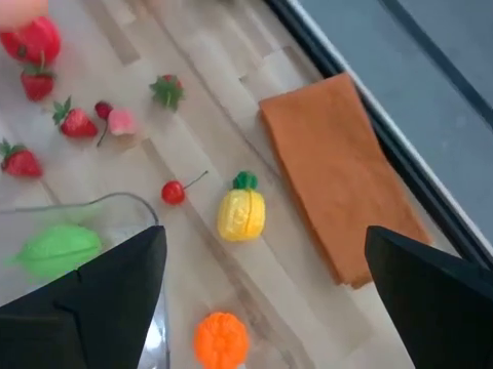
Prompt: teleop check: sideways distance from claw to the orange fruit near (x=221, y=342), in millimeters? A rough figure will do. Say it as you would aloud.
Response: thirty-three millimetres left

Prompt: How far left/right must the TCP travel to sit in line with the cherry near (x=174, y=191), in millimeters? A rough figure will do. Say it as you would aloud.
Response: eighty-six millimetres left

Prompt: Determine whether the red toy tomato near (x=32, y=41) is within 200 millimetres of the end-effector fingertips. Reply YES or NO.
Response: NO

